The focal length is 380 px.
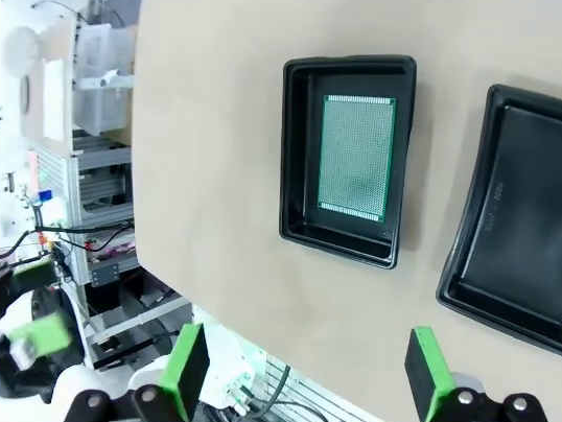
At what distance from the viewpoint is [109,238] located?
1884mm

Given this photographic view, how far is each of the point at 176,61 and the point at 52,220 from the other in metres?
1.27

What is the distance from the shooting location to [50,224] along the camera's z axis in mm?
1437

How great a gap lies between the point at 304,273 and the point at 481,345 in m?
0.22

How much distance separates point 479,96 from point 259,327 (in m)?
0.41

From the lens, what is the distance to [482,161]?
0.26 m

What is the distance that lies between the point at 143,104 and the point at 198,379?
58.7 centimetres

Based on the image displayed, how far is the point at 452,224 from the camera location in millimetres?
311

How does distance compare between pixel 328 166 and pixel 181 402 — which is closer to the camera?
pixel 181 402

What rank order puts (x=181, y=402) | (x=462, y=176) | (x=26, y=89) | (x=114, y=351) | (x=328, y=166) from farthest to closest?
(x=114, y=351) → (x=26, y=89) → (x=328, y=166) → (x=462, y=176) → (x=181, y=402)

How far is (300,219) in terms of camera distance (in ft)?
1.36

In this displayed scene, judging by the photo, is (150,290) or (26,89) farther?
(150,290)

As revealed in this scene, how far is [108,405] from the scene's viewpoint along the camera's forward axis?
8.8cm

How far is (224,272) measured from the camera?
0.54m

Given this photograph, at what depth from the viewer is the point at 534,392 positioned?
0.27m

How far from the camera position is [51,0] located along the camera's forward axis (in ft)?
7.35

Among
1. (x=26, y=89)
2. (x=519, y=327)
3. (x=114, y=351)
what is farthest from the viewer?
(x=114, y=351)

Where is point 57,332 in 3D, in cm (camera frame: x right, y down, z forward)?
(-14.1, 7.4, 19.7)

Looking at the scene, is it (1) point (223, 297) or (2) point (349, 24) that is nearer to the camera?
(2) point (349, 24)

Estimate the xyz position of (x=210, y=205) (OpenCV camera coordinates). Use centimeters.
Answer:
(-10.1, -0.9, 53.1)

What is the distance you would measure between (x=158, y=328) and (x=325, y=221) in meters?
2.54

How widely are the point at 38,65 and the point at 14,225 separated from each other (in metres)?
0.79

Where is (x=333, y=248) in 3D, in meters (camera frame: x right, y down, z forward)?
(0.053, 0.037, 0.371)
